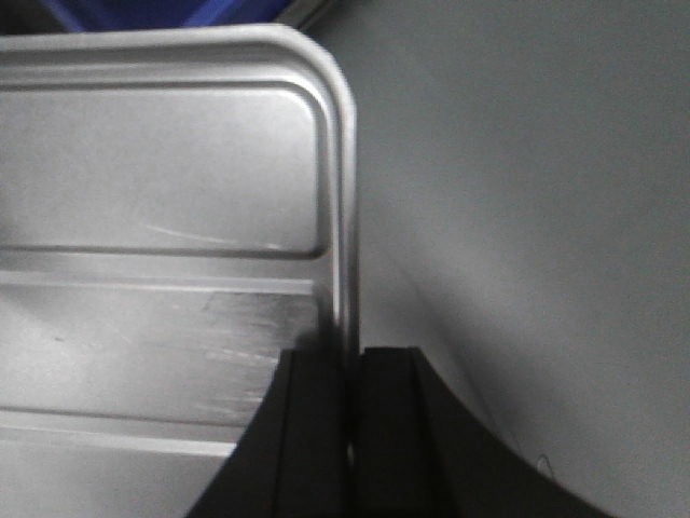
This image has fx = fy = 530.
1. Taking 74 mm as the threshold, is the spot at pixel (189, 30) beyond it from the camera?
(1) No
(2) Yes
2
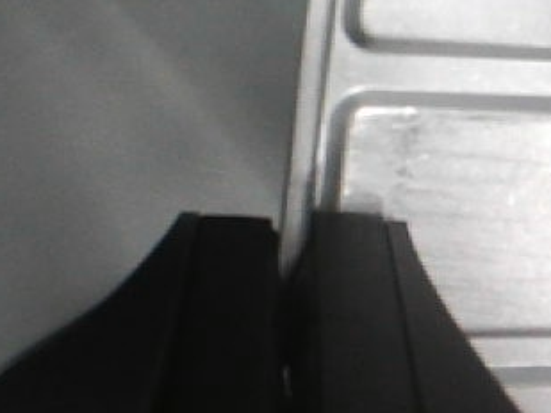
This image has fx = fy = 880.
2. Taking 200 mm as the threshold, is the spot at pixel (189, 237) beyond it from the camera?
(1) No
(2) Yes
1
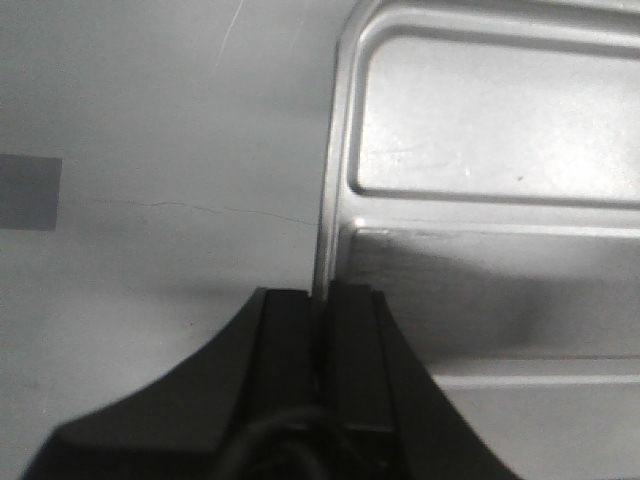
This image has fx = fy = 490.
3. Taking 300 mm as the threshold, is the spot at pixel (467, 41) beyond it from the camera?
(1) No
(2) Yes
1
